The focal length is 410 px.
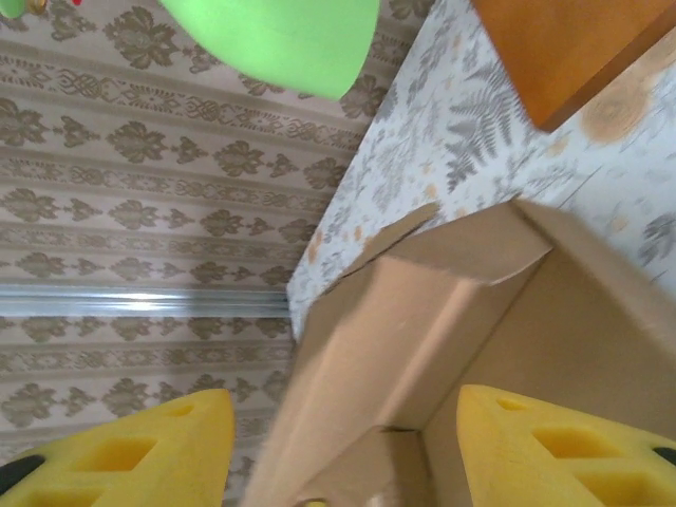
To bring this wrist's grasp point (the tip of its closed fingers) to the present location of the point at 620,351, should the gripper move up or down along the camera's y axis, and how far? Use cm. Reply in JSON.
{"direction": "down", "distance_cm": 2.1}

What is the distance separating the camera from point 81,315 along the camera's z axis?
743 millimetres

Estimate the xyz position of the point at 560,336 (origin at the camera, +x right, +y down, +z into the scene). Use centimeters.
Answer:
(14.9, 5.7, 27.9)

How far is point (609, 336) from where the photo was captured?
244 millimetres

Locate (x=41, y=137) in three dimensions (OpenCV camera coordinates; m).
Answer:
(-0.372, -0.143, 0.506)

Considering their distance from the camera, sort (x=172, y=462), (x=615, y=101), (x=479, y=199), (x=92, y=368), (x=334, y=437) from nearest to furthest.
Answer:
(x=172, y=462), (x=615, y=101), (x=334, y=437), (x=479, y=199), (x=92, y=368)

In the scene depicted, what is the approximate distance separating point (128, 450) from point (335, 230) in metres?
0.590

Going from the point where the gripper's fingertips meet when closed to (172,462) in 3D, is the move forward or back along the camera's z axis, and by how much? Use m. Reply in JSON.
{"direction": "back", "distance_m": 0.030}

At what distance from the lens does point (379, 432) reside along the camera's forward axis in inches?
15.63

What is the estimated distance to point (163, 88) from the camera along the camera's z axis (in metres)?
0.491

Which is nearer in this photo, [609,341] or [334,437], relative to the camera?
[609,341]

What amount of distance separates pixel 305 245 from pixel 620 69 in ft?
1.948

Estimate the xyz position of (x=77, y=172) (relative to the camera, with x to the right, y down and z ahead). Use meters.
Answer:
(-0.360, -0.110, 0.557)

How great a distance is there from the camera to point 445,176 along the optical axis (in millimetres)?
422

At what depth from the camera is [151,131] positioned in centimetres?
53.3

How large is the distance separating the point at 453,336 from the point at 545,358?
83 millimetres

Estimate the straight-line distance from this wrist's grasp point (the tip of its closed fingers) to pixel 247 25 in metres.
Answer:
0.188

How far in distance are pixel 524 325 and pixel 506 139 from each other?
0.517 feet

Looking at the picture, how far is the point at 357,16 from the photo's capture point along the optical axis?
0.211 metres

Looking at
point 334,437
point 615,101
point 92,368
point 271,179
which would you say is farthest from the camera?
point 92,368

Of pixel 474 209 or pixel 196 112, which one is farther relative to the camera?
pixel 196 112

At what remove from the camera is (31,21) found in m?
0.409

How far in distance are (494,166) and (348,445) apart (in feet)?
0.924

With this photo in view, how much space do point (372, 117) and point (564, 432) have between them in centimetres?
56.3

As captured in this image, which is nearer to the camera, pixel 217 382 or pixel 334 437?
pixel 334 437

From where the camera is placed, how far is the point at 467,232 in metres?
0.212

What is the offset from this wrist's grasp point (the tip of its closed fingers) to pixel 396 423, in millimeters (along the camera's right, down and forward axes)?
(54, 132, 313)
